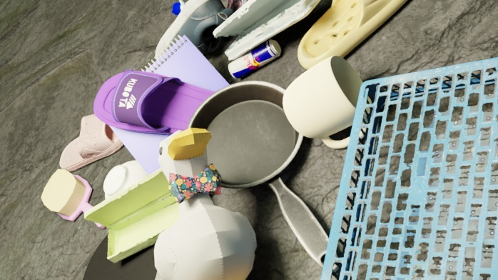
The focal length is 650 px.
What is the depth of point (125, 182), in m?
1.163
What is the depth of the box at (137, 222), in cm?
104.8
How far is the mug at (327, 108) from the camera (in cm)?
91.4
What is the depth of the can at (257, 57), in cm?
113.4
